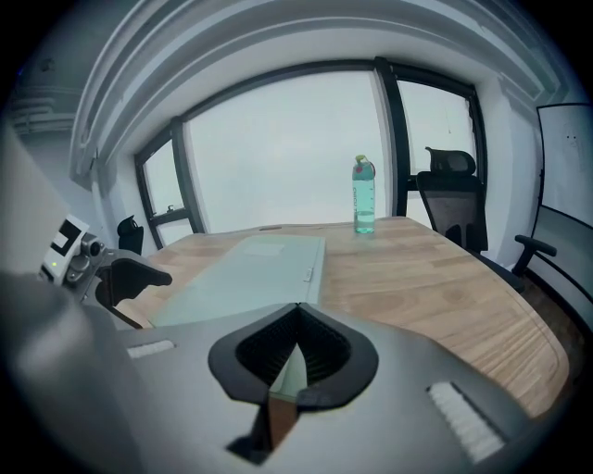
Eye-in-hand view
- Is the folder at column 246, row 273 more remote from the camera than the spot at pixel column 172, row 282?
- no
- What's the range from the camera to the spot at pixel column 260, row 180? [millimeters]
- 959mm
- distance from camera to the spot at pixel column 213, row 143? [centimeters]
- 90.4cm
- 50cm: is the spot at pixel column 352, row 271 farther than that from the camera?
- no
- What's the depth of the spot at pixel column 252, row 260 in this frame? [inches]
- 10.3in
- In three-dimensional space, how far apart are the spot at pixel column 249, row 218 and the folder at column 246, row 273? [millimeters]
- 930mm
